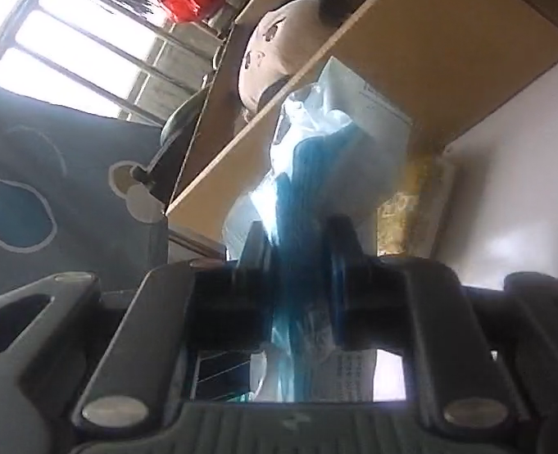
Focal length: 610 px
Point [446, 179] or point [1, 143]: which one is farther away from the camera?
point [1, 143]

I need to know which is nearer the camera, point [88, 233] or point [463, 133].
point [463, 133]

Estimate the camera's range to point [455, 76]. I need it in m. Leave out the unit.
0.37

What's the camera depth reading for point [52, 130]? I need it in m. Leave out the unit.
1.76

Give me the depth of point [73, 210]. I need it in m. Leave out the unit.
1.71

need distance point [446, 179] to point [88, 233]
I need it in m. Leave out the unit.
1.48

